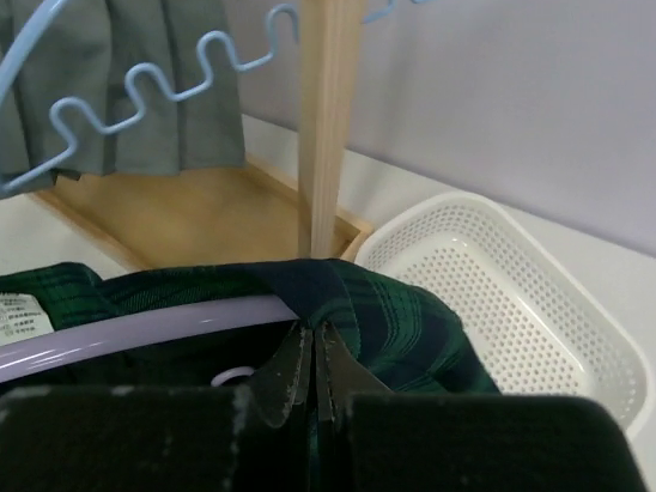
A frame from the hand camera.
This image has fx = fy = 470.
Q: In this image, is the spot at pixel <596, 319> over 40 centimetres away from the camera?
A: yes
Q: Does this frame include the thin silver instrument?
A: no
